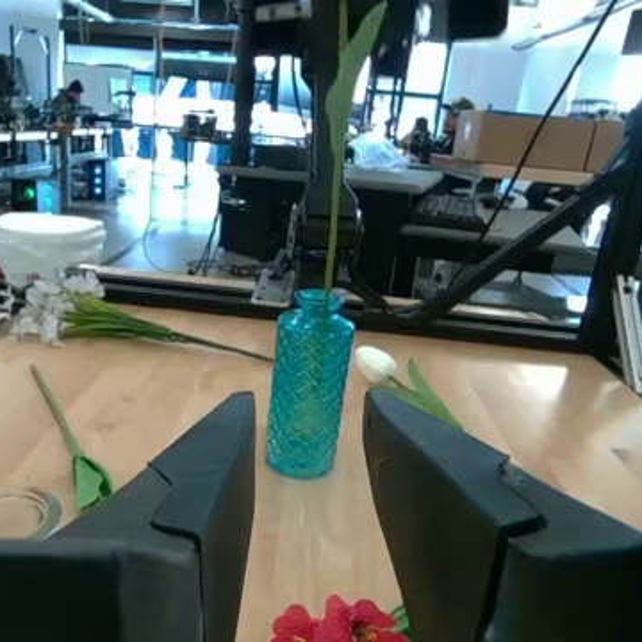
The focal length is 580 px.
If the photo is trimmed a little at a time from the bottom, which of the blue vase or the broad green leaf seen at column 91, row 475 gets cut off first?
the broad green leaf
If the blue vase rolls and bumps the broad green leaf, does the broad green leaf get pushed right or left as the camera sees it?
left
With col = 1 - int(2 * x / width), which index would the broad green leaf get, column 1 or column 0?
column 1
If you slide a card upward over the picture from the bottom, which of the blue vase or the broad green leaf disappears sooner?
the broad green leaf
